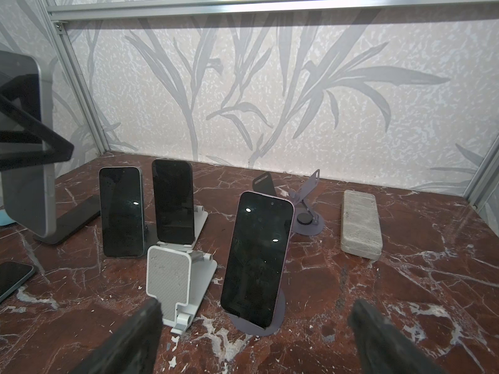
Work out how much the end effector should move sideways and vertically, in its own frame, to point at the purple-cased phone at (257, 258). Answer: right: 0.2 cm, down: 9.7 cm
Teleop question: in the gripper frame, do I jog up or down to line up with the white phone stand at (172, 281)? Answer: down
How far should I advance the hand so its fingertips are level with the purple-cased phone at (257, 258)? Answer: 13.1 cm
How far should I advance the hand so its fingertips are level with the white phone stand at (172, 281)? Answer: 13.4 cm
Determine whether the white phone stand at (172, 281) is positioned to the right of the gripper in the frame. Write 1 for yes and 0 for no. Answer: 0
